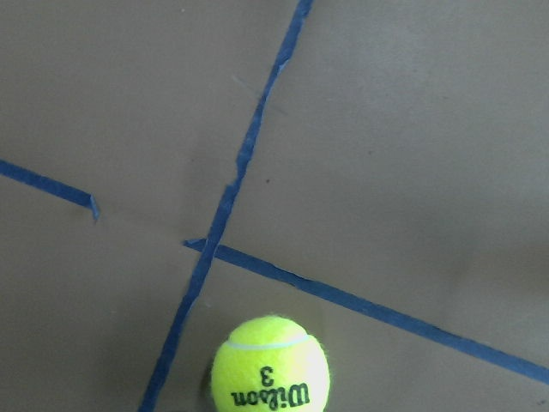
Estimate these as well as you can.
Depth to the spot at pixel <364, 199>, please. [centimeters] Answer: approximately 27.6 centimeters
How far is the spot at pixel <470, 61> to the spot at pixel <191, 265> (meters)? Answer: approximately 0.244 meters
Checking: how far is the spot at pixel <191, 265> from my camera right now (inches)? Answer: approximately 10.9 inches
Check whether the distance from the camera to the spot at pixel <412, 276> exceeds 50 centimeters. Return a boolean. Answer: false
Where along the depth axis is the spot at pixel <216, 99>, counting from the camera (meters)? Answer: approximately 0.284 meters
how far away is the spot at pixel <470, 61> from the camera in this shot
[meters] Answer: approximately 0.281 meters
